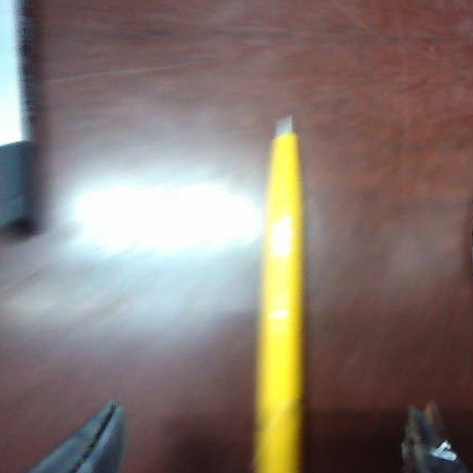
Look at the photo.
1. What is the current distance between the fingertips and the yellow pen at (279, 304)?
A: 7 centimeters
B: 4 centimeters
B
